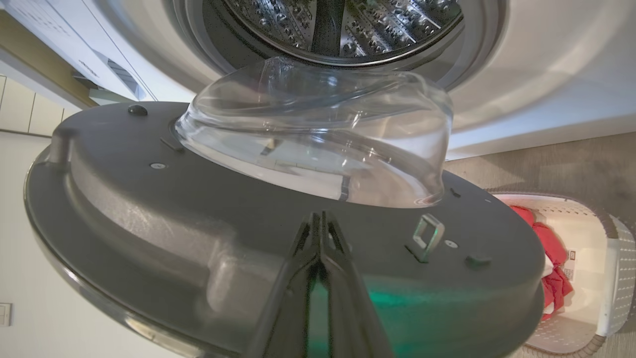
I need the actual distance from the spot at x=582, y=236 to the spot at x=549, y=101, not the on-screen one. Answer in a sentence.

The distance separating the spot at x=582, y=236 and the spot at x=549, y=101 is roughly 26.1 cm.

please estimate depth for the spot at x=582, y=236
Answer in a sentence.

Along the camera's viewing axis, the spot at x=582, y=236 is 40.1 cm out.

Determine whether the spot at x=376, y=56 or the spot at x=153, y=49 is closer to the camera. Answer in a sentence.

In the comparison between the spot at x=376, y=56 and the spot at x=153, y=49, the closer to the camera is the spot at x=153, y=49.

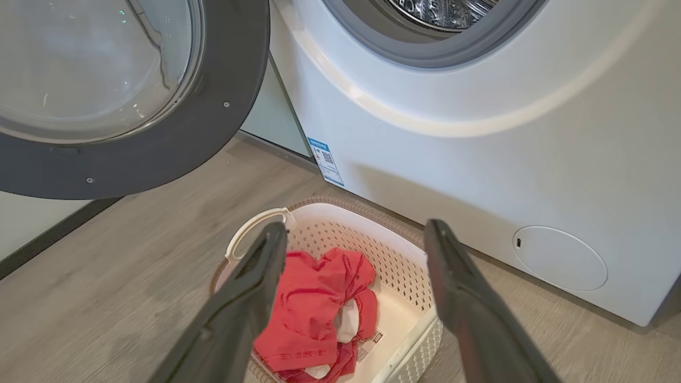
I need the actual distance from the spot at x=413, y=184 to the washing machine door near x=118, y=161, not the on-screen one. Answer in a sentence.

The distance separating the spot at x=413, y=184 and the washing machine door near x=118, y=161 is roughly 41.9 cm.

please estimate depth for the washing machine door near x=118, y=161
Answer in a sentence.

Along the camera's viewing axis, the washing machine door near x=118, y=161 is 45.7 cm out.

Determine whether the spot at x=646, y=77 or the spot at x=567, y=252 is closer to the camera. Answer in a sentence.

In the comparison between the spot at x=646, y=77 and the spot at x=567, y=252, the closer to the camera is the spot at x=646, y=77.

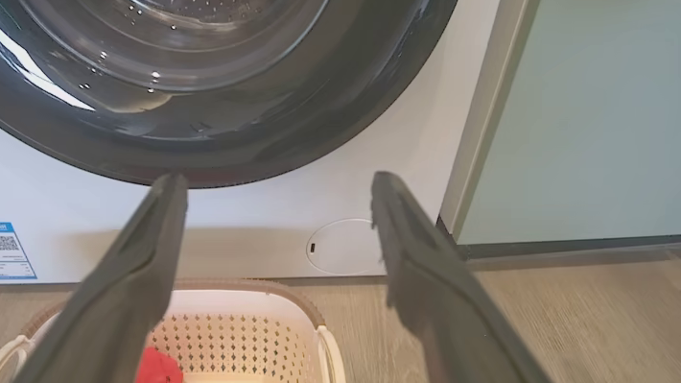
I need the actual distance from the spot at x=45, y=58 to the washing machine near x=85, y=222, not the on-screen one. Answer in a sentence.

The distance separating the spot at x=45, y=58 and the washing machine near x=85, y=222 is roughly 22.6 cm.

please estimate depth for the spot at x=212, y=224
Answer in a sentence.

Along the camera's viewing axis, the spot at x=212, y=224 is 58.5 cm out.

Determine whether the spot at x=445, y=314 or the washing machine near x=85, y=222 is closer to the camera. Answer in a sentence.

In the comparison between the spot at x=445, y=314 and the washing machine near x=85, y=222, the closer to the camera is the spot at x=445, y=314.

